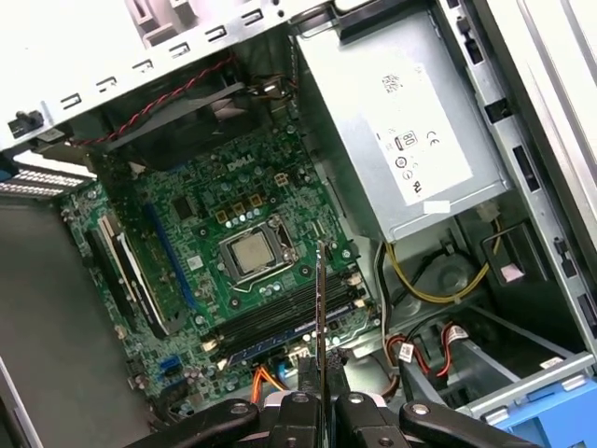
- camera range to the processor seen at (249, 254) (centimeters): 35.4
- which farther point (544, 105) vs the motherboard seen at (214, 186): motherboard seen at (214, 186)
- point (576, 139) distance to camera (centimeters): 19.5
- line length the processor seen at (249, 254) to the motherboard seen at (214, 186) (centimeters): 7.5
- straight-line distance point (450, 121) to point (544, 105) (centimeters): 4.7
